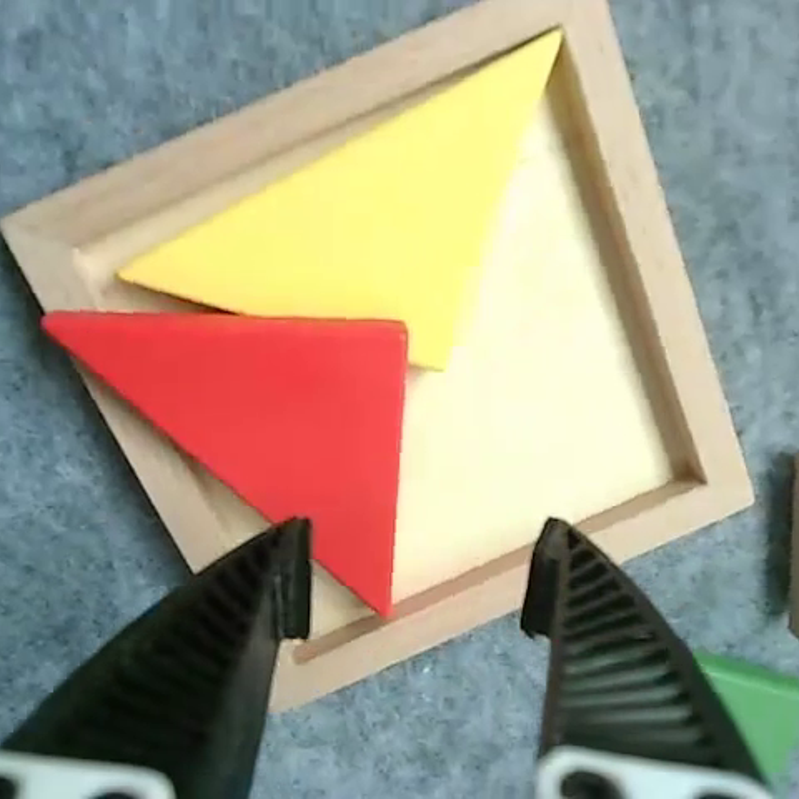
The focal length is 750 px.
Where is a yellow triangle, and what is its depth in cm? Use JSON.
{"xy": [363, 233], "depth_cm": 14.9}
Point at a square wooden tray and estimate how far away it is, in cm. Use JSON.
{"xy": [655, 233], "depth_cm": 15.4}
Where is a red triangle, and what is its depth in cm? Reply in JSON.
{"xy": [282, 418], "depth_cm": 15.0}
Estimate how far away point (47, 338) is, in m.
0.157
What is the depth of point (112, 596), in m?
0.173
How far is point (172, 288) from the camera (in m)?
0.147
